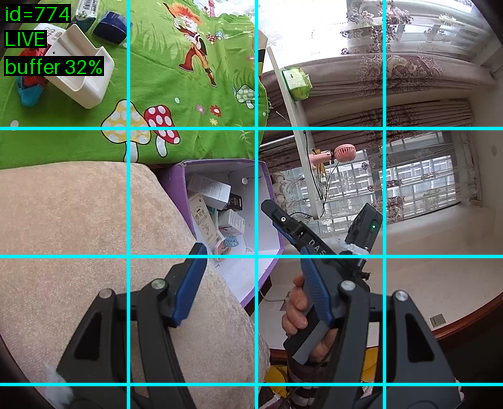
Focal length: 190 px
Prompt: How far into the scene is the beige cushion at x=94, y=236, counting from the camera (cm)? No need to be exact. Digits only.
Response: 8

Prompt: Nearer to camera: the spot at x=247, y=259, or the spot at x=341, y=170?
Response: spot at x=247, y=259

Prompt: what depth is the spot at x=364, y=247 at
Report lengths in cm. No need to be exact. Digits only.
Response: 19

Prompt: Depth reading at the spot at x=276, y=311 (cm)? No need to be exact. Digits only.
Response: 127

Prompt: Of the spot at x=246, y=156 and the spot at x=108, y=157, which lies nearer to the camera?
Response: spot at x=108, y=157

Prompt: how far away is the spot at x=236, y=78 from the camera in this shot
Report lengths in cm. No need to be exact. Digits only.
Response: 43

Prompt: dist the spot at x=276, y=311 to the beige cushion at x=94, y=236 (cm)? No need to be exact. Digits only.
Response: 149

